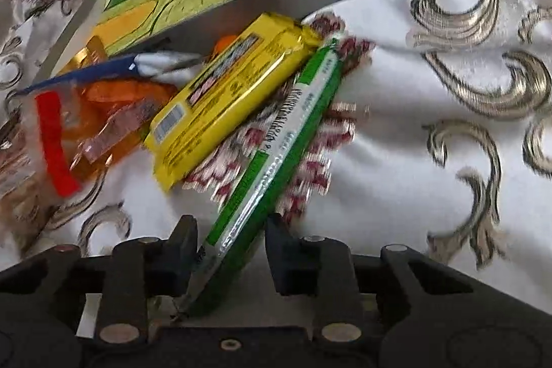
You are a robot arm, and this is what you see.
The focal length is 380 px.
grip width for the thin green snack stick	0.018 metres
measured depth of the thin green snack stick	0.134 metres
